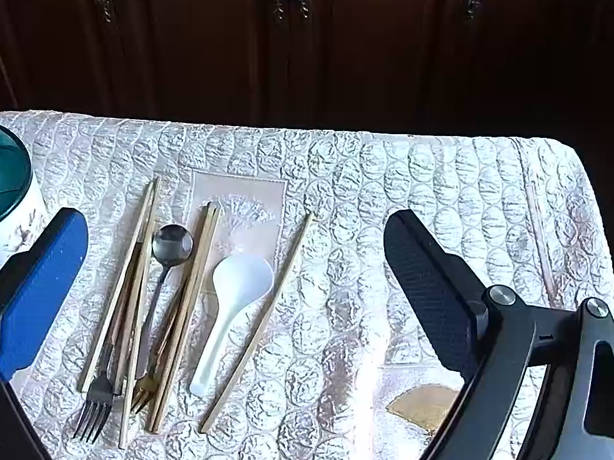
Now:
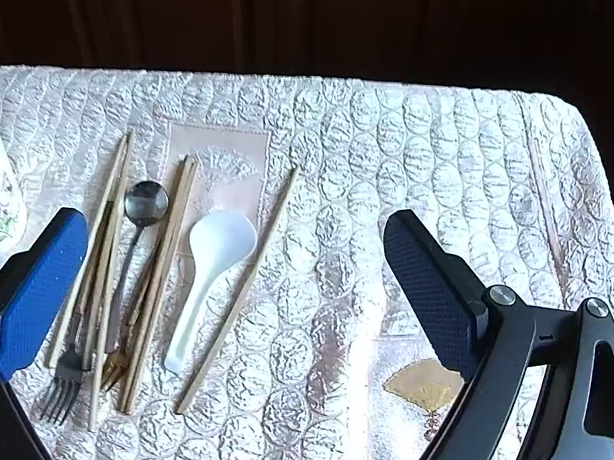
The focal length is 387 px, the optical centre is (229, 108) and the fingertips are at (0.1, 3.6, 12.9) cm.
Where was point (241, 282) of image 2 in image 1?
[259, 317]
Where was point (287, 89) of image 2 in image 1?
[302, 142]
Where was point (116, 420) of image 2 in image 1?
[144, 439]
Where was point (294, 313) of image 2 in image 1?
[307, 344]
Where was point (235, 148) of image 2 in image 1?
[254, 196]
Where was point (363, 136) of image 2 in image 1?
[371, 184]
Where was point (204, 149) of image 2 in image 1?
[225, 196]
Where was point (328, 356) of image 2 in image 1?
[337, 381]
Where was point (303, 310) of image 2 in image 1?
[315, 341]
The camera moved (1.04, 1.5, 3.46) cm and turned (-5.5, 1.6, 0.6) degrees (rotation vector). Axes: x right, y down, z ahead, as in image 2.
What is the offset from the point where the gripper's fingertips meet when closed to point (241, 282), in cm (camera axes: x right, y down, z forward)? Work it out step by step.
Same point in image 1: (259, 317)
Lens distortion: too large to triangulate
Depth ≈ 28.2 cm
Right of the camera ≈ 0.9 cm
Down from the camera ≈ 13.6 cm
From the fingertips = (right, down, depth) − fingertips = (0.9, 13.6, 28.2) − (0.1, 3.6, 12.9) = (0.8, 10.0, 15.3) cm
Would closing now pinch that exact spot? no
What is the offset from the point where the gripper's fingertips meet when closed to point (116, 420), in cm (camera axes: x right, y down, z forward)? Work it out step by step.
Same point in image 1: (144, 439)
Lens distortion: too large to triangulate
Depth ≈ 19.3 cm
Right of the camera ≈ -7.8 cm
Down from the camera ≈ 21.5 cm
From the fingertips = (right, down, depth) − fingertips = (-7.8, 21.5, 19.3) − (0.1, 3.6, 12.9) = (-7.9, 17.9, 6.4) cm
Would closing now pinch that exact spot? no
